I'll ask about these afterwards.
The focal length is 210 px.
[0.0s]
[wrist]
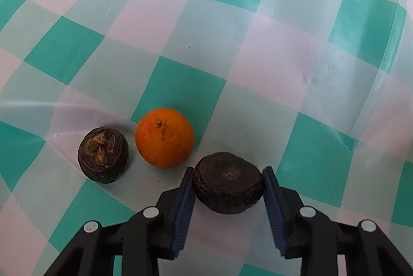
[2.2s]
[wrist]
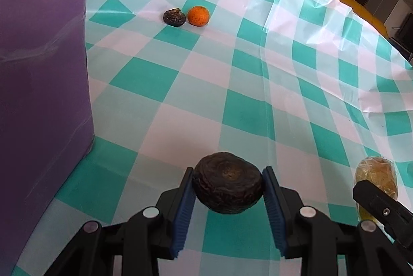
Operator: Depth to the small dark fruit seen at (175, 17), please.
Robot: approx. 11.4 in
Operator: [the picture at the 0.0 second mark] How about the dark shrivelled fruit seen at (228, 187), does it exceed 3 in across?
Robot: no
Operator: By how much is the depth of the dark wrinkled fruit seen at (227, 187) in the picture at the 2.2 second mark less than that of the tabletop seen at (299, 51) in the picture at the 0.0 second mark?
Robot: 1.4 in
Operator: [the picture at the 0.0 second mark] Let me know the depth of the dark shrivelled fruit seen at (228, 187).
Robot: approx. 4.1 in
